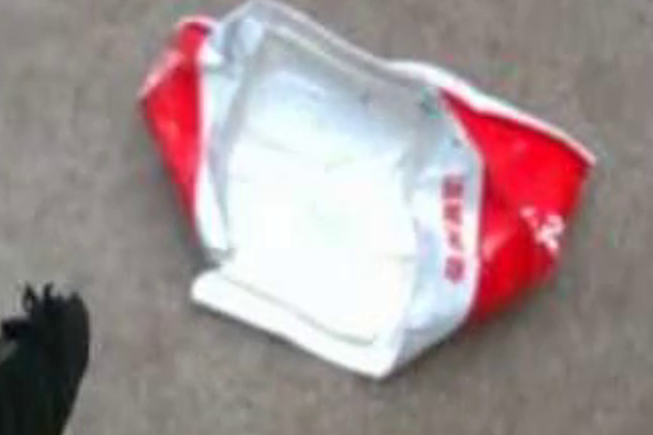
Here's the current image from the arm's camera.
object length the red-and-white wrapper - 14.0cm.
